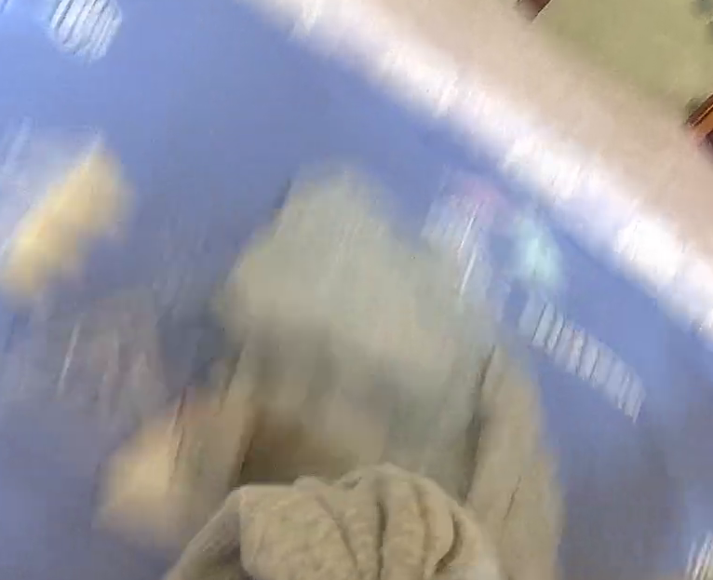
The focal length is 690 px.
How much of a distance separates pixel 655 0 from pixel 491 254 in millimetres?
1780

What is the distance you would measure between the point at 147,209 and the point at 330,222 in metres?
0.108

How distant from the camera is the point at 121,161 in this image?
414 mm

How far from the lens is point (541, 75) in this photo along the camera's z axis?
1082 mm

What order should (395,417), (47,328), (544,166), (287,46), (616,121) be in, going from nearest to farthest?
(47,328), (395,417), (287,46), (544,166), (616,121)

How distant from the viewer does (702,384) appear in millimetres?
819

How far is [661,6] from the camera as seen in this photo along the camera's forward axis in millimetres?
1955

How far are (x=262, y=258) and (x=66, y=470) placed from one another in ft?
0.512

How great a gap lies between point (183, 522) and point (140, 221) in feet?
0.615

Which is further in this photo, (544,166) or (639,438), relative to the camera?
(544,166)

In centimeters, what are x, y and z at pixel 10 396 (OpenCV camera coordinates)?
(-14.2, 3.8, 25.8)

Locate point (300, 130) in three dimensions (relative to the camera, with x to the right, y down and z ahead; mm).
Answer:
(-48, -139, 592)

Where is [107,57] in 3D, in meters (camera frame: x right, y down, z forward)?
(-0.190, -0.186, 0.494)

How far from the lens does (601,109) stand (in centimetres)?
117.8

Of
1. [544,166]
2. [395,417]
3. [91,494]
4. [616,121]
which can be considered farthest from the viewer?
[616,121]

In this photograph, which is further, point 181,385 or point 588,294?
point 588,294

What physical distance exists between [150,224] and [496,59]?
0.746 m

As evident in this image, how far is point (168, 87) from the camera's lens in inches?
20.25

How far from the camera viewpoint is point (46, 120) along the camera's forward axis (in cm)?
39.7

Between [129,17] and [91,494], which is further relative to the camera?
[129,17]

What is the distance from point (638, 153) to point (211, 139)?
0.863m

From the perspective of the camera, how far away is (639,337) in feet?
2.550

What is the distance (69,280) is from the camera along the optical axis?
32.2 centimetres
